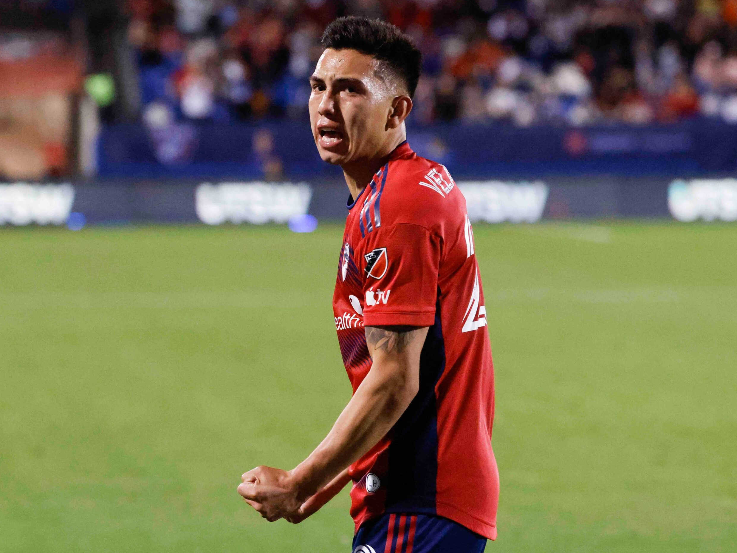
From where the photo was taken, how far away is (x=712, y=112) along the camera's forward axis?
5424 cm

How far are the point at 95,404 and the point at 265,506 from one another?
11.5m

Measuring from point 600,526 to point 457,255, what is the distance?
6.20 meters

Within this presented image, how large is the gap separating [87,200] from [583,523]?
33949 mm

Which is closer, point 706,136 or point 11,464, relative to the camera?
point 11,464

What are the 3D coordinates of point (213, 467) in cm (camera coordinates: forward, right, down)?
(1347, -91, 112)

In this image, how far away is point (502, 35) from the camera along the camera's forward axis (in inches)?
2279

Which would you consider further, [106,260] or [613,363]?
[106,260]

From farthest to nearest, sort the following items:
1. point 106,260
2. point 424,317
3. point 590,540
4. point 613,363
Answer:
point 106,260 → point 613,363 → point 590,540 → point 424,317

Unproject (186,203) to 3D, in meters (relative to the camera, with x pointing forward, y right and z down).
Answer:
(45.27, -3.59, -1.44)

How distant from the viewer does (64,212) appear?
44546 mm

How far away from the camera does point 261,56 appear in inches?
2089

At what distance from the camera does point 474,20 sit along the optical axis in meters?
58.4

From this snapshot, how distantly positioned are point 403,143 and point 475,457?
0.82 meters

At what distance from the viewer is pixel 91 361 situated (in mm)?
19962

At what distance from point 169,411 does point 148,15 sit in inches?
1583

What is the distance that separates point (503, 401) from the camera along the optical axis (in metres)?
17.0

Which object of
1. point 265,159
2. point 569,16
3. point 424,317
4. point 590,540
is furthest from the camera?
point 569,16

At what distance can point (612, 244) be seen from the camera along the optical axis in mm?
39512

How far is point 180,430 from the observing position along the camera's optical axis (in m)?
15.3

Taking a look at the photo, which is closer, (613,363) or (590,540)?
(590,540)

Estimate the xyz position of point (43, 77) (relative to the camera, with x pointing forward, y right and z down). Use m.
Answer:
(54.85, -7.78, -4.74)

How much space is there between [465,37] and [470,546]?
52465 millimetres
